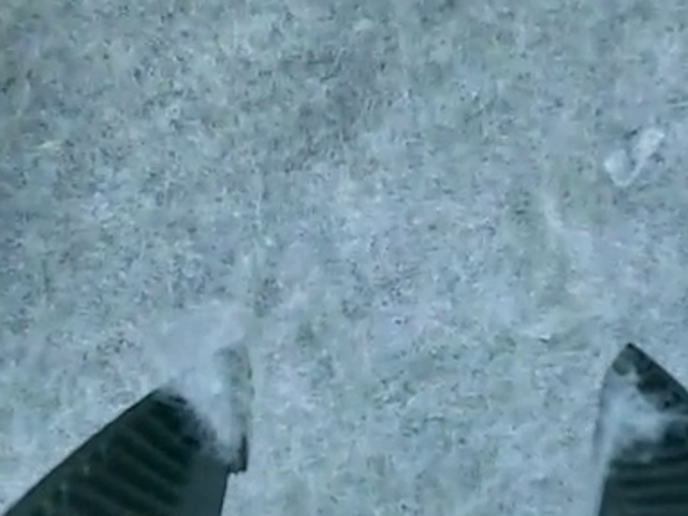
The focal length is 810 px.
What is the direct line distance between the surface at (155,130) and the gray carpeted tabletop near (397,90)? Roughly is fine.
0.05 meters

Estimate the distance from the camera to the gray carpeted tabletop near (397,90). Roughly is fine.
0.15 meters

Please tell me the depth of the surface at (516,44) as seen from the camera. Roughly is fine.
0.14 meters

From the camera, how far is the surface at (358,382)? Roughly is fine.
0.16 meters

